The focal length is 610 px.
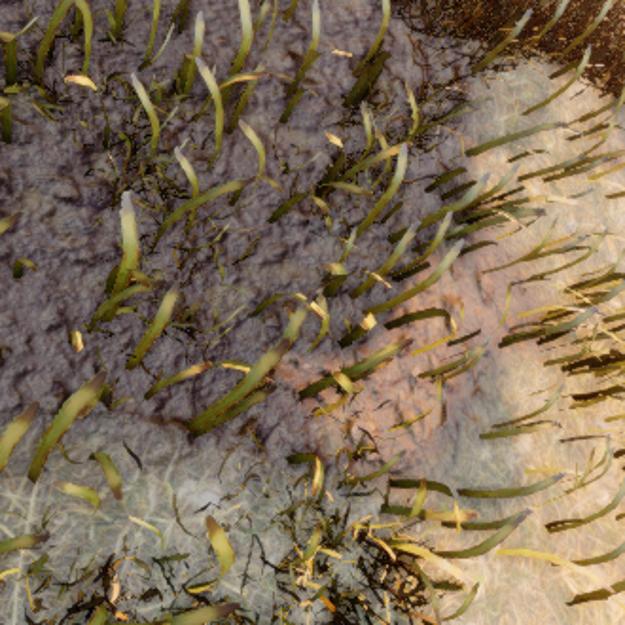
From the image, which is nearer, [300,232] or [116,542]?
[116,542]

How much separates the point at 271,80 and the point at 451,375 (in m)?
3.00

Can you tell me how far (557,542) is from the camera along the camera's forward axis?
548 centimetres

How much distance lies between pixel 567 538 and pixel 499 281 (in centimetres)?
250

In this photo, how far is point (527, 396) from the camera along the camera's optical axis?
5928 millimetres

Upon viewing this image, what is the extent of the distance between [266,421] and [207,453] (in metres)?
0.42

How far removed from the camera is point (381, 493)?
4.50m

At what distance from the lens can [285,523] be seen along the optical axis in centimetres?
399

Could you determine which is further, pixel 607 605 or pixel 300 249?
pixel 607 605

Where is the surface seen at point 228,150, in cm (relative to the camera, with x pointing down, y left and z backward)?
(-130, 64, -488)

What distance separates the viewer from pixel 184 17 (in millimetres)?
4922

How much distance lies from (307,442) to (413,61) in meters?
4.08

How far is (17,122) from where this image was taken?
4.36m

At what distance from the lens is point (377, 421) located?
4.66 meters

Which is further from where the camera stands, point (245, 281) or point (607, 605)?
point (607, 605)

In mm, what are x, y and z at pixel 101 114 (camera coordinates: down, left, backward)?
(-1459, 1493, -4598)

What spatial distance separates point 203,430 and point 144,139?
2210 millimetres

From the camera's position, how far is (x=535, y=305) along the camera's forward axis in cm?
642

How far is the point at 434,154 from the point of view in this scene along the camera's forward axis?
19.3 feet

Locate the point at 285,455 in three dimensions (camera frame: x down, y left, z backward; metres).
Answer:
(0.92, 0.14, -4.26)

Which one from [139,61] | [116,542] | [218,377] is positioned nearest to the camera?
[116,542]

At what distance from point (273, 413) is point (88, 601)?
1.38 metres

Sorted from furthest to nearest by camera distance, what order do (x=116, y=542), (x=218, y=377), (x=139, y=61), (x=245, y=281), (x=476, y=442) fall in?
(x=476, y=442), (x=139, y=61), (x=245, y=281), (x=218, y=377), (x=116, y=542)
